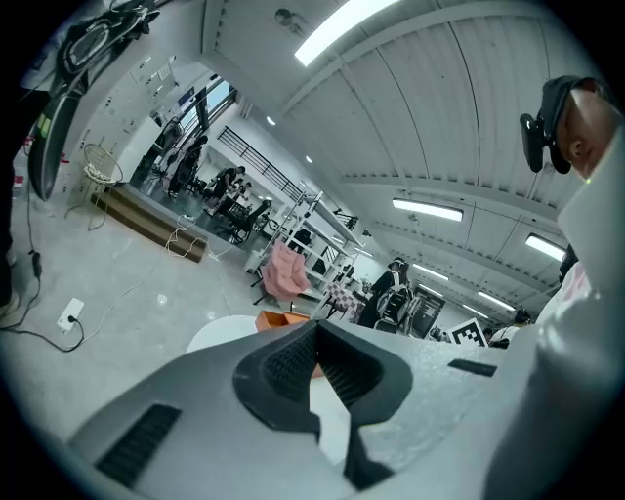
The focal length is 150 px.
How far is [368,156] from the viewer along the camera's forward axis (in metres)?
2.334

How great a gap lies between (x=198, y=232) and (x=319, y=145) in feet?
9.616

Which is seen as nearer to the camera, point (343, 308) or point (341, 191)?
point (343, 308)

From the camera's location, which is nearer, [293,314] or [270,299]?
[293,314]

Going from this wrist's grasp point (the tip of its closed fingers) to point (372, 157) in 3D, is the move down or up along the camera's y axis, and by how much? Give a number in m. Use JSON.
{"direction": "up", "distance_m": 1.651}

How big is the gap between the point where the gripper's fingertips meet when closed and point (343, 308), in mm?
2263

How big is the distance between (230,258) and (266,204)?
4.394 feet

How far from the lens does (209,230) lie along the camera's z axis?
2553 mm

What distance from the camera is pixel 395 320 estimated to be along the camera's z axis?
4.732ft

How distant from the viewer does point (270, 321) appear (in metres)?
0.516

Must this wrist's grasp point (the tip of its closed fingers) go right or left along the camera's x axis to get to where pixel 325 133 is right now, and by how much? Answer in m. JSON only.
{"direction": "right", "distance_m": 0.205}

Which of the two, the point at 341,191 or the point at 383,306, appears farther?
the point at 341,191

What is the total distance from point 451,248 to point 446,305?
489.4 cm

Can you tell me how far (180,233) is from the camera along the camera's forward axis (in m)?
1.743

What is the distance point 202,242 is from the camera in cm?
211.7

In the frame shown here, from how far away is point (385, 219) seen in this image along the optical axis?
4.023 m

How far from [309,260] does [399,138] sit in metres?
5.379

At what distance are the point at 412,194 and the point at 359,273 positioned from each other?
3.884 m

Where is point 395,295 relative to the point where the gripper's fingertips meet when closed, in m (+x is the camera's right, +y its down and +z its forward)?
(0.908, 0.494, 1.406)

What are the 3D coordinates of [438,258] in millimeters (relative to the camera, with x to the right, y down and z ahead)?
(3757, 333, 3684)

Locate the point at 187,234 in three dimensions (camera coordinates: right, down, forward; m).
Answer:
(-1.948, -0.192, 1.875)

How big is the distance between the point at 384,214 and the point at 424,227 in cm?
111.0

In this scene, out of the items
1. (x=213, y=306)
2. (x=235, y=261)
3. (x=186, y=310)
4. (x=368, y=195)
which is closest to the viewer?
(x=186, y=310)

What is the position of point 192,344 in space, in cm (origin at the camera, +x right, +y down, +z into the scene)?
(-27.9, 22.3, 24.6)

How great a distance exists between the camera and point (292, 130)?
2.431m

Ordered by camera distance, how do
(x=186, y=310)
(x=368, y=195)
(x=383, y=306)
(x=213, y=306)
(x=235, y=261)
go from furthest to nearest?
(x=368, y=195), (x=235, y=261), (x=383, y=306), (x=213, y=306), (x=186, y=310)

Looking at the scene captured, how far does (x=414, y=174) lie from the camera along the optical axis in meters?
2.017
